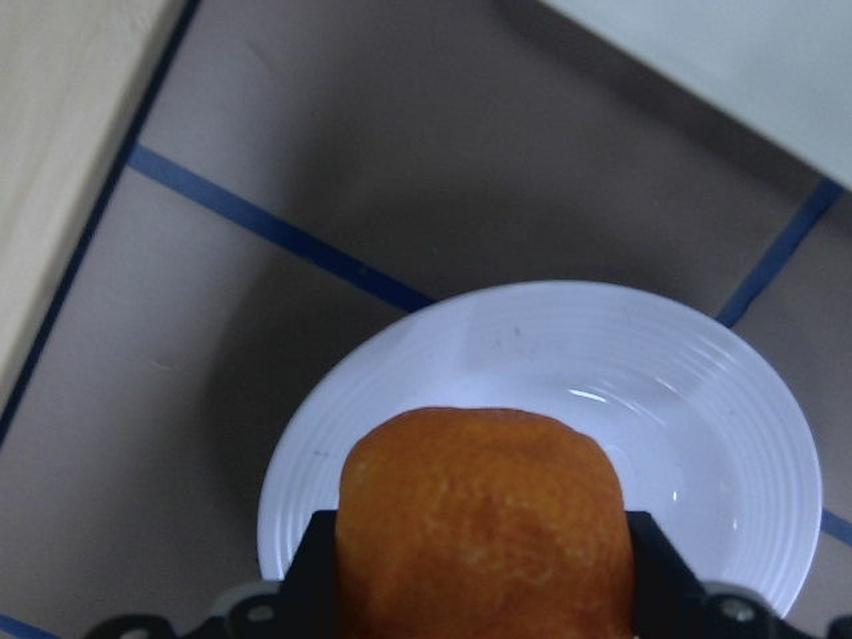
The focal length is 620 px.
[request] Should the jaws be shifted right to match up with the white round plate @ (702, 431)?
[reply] yes
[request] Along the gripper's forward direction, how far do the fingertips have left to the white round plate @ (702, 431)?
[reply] 8.2 cm
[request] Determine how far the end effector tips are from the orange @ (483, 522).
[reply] 4.0 cm
